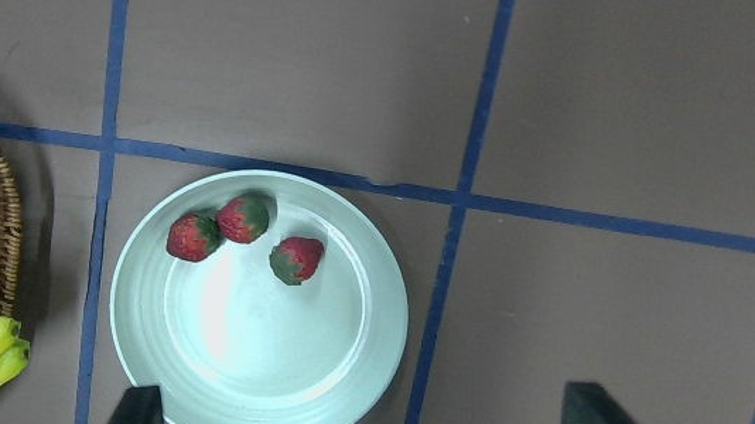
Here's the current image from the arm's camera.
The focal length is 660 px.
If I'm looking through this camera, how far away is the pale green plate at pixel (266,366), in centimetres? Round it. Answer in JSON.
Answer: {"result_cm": 46}
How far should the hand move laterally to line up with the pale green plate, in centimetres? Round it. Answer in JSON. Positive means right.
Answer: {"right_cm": -5}
